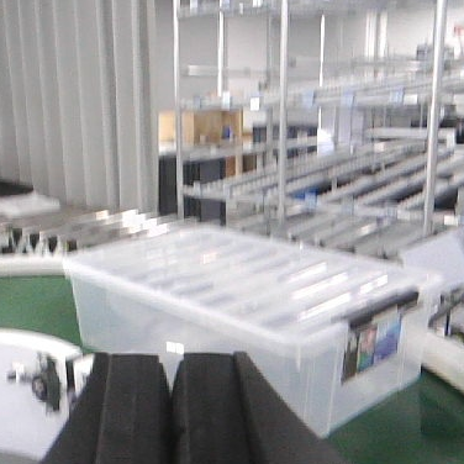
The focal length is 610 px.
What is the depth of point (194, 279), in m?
1.09
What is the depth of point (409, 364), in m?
0.96
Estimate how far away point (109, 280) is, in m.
1.06
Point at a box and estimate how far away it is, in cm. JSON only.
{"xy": [331, 356], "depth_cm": 80.3}
